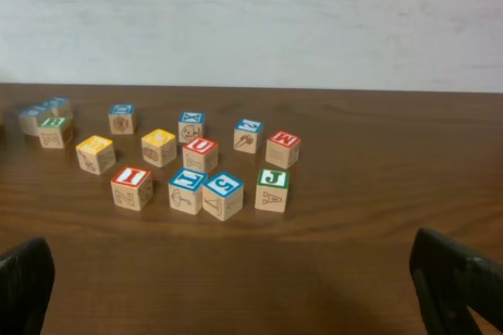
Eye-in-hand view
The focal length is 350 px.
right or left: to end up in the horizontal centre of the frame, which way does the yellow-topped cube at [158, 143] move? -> right
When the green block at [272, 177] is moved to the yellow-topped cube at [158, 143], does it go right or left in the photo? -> left
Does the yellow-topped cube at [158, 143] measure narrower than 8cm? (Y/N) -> Y.
